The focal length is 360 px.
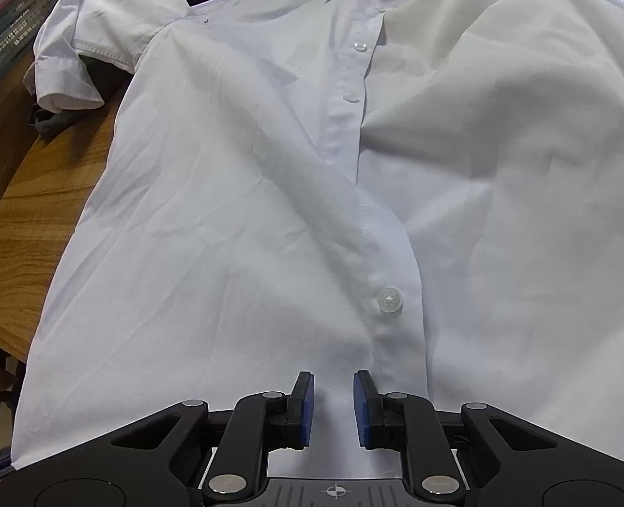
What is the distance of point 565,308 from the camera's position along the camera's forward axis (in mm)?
145

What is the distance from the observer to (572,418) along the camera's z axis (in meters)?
0.12

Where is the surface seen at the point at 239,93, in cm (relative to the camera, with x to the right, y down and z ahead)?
(-5.1, -11.0, 23.0)

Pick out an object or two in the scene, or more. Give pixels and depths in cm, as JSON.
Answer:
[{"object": "white short-sleeved shirt", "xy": [292, 198], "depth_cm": 20.1}]

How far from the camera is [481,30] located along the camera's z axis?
0.642ft

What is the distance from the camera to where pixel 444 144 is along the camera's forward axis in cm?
19.5

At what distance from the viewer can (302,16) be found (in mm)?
332

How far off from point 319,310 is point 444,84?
14.7cm

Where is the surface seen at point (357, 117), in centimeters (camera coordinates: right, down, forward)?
(2.8, -8.8, 22.3)

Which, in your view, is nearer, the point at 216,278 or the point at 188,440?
the point at 188,440

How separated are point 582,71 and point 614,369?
16.0cm

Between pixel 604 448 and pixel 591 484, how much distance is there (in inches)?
4.18

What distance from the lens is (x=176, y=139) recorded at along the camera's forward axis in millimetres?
249

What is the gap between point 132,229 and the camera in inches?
9.10

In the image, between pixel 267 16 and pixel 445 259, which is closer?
pixel 445 259

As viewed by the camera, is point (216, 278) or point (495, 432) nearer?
point (495, 432)

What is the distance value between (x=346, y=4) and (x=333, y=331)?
315 millimetres

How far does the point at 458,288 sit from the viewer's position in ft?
0.56
